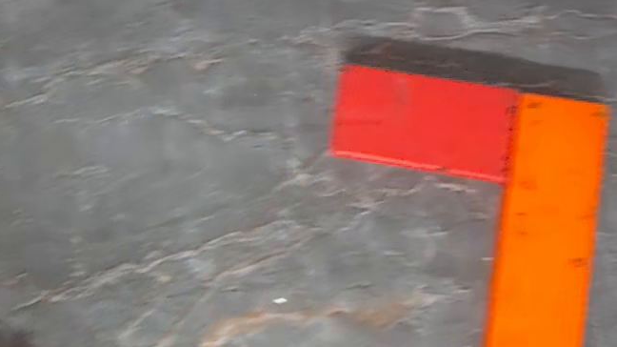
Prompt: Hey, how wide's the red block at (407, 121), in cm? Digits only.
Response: 3.0

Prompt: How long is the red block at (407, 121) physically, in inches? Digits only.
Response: 2.4

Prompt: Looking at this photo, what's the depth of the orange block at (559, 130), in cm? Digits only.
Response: 22.0

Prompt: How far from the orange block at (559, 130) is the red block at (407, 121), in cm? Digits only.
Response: 5.2

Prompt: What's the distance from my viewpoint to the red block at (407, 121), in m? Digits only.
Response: 0.223

